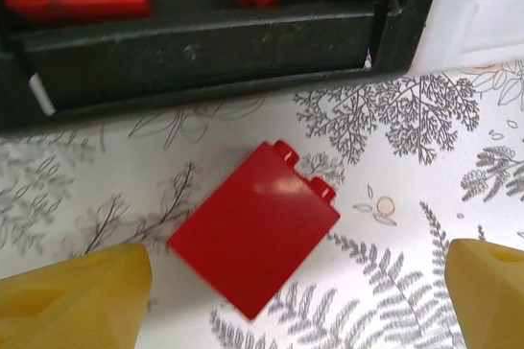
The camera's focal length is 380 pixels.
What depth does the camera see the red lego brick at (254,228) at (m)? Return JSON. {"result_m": 0.102}
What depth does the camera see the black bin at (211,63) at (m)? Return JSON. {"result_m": 0.100}
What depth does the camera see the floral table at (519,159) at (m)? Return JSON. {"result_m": 0.163}
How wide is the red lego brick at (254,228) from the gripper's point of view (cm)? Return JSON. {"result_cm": 3.8}
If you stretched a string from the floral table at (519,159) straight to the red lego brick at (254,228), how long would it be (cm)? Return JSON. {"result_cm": 12.7}
